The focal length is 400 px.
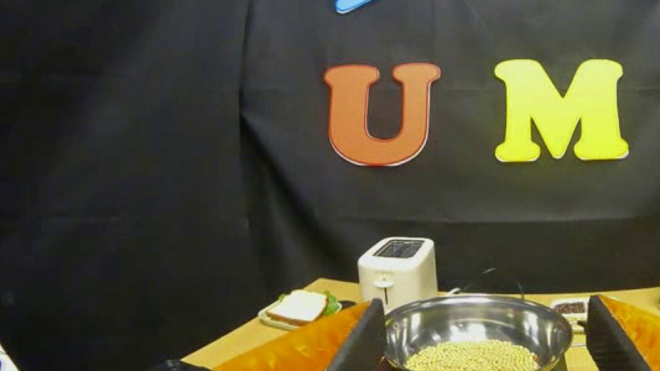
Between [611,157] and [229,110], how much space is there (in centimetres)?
100.9

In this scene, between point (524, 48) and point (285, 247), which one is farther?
point (285, 247)

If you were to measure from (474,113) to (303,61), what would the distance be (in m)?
0.50

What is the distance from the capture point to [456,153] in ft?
3.06

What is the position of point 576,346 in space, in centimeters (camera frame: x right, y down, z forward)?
(34.7, 30.8, 48.7)

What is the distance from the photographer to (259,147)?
110.5 cm

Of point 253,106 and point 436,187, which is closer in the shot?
point 436,187

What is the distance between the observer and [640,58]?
2.286 feet

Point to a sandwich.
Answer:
(299, 308)

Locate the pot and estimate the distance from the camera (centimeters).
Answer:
[478, 344], 51.5 centimeters

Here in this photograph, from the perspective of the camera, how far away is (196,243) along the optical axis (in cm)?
97.4

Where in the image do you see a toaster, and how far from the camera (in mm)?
[398, 270], 679 mm

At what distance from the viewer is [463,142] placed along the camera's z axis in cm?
92.3

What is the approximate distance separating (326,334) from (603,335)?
9.4cm

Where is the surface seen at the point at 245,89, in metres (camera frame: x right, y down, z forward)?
(-0.257, -0.293, 1.102)

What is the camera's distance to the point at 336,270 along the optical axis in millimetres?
1076

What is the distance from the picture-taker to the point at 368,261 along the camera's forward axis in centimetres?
71.1

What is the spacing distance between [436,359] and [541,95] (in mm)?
730

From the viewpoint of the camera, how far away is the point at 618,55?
2.379ft

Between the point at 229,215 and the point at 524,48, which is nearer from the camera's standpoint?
the point at 524,48
